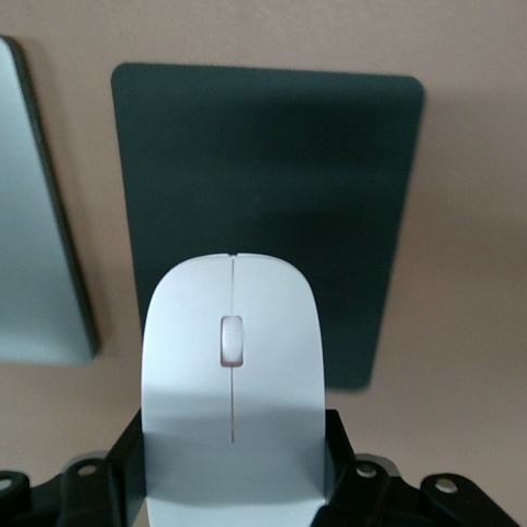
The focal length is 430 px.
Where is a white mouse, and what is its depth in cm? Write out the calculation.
Pixel: (233, 379)
Opposite edges: (142, 390), (323, 390)
Size in pixels = 323 − 142 = 181 px
Physical size ≈ 5.9 cm
Depth = focal length × physical size ÷ size in pixels = 430 × 5.9 ÷ 181 = 14.0 cm
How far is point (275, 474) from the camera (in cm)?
13.6
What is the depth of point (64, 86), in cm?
23.2
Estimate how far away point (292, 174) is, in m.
0.240
